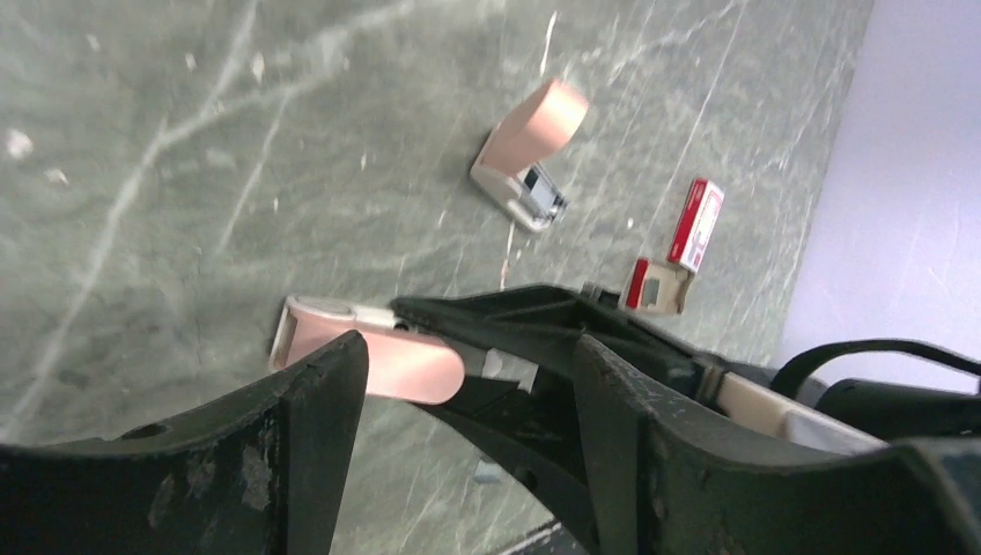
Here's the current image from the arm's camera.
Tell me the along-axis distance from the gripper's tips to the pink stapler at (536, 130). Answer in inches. 2.7 in.
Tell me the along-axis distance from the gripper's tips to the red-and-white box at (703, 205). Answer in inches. 8.5 in.
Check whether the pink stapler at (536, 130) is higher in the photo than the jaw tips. Yes.
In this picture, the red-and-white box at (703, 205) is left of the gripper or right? Right.
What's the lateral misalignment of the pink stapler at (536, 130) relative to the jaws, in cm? Right 2.2 cm.
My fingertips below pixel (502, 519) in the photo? No.
